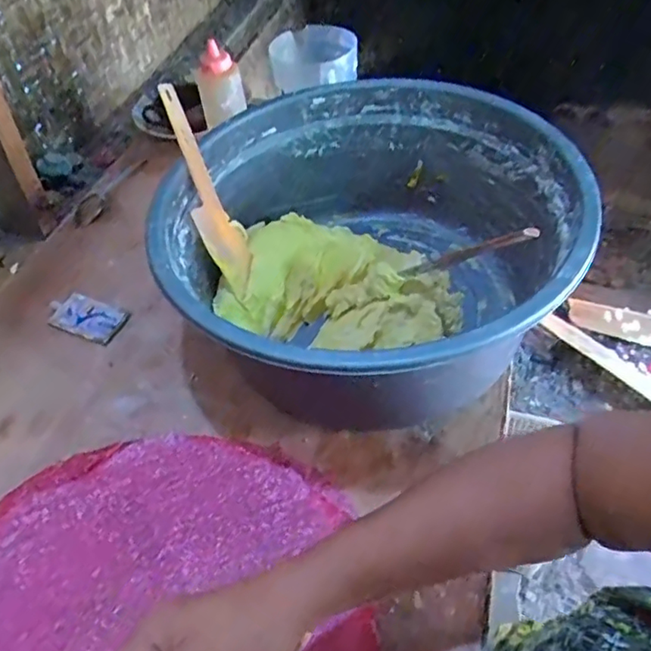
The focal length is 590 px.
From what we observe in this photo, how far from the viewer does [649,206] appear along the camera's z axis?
1913 millimetres

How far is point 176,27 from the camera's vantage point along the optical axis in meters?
1.33

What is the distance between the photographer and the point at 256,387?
1.992ft

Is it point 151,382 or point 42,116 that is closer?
point 151,382

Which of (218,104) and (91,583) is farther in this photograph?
(218,104)

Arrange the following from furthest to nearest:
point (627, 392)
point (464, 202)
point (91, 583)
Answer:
1. point (627, 392)
2. point (464, 202)
3. point (91, 583)

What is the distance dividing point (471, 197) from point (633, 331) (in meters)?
1.34

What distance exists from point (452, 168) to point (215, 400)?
37.6 cm

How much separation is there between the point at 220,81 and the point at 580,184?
0.48 m

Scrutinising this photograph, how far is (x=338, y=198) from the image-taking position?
76.0cm

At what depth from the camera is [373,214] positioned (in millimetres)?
770

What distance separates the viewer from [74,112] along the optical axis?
108.6 centimetres

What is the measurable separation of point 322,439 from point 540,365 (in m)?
1.29

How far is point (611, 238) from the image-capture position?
1.92 metres

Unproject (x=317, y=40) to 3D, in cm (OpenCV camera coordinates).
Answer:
(-1.2, -41.6, 86.0)

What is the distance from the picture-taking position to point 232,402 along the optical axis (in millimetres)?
608

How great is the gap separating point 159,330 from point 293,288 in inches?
6.57

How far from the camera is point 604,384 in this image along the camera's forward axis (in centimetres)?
168.7

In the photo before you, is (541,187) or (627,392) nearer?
(541,187)

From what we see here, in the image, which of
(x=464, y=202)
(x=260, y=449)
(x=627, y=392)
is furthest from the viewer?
(x=627, y=392)

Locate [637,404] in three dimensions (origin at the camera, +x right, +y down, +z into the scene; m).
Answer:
(0.902, 0.228, 1.699)

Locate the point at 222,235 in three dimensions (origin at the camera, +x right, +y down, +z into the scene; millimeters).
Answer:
(-109, -95, 623)

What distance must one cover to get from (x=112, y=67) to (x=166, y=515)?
97.7cm
